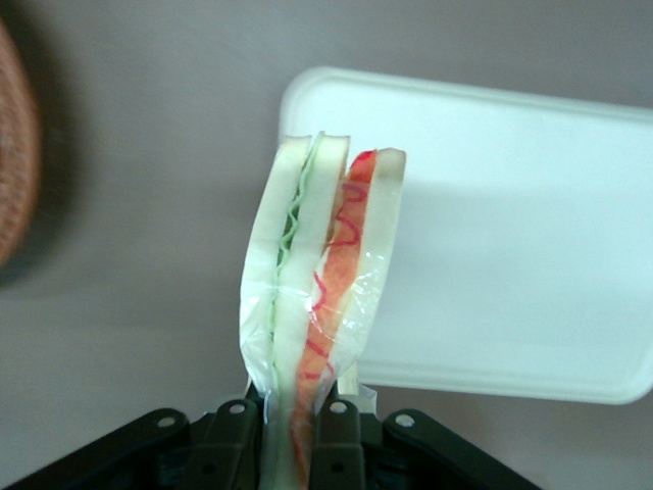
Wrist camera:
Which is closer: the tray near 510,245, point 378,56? point 378,56
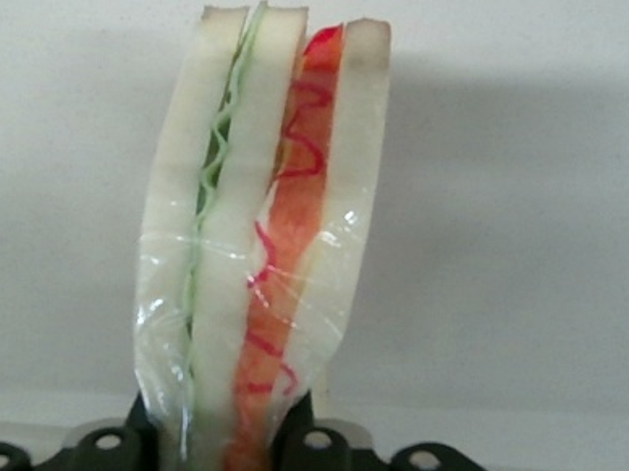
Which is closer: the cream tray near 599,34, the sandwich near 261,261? sandwich
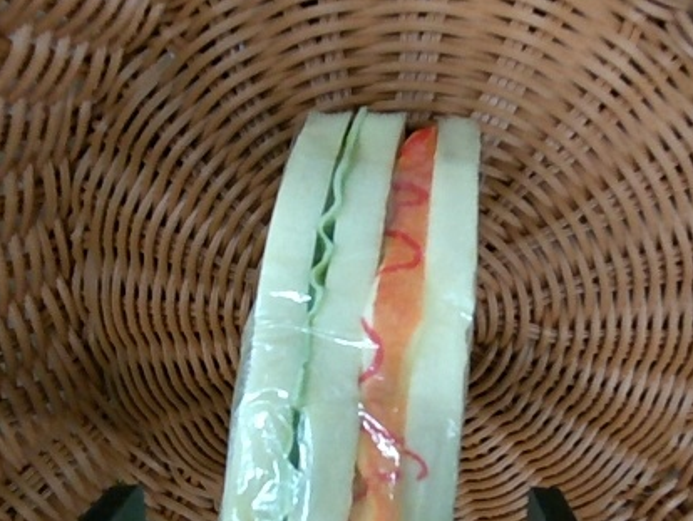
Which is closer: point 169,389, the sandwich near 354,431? sandwich near 354,431
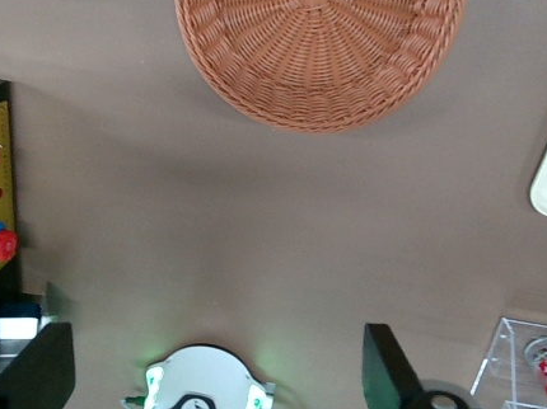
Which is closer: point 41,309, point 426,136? point 426,136
